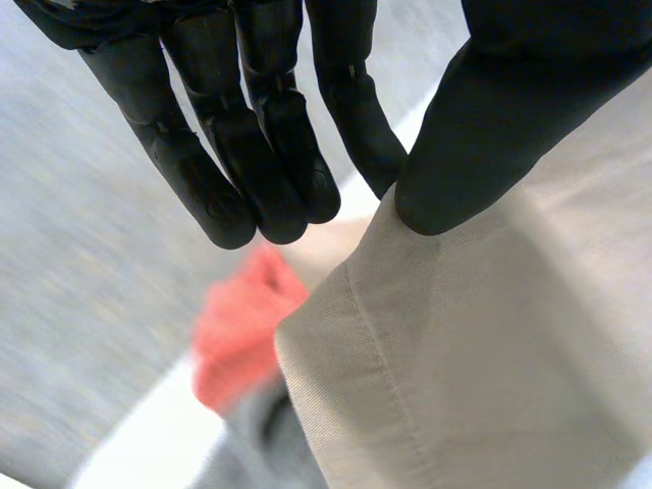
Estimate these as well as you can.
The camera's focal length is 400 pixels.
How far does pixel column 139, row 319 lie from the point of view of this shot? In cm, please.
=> 59.8 centimeters
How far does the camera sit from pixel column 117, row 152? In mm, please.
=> 564 millimeters
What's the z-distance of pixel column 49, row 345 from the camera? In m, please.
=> 0.551 meters
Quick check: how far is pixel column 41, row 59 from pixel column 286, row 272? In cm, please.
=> 42.1 centimeters
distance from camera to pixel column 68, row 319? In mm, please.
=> 557 millimeters
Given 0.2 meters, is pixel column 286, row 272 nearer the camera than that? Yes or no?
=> no
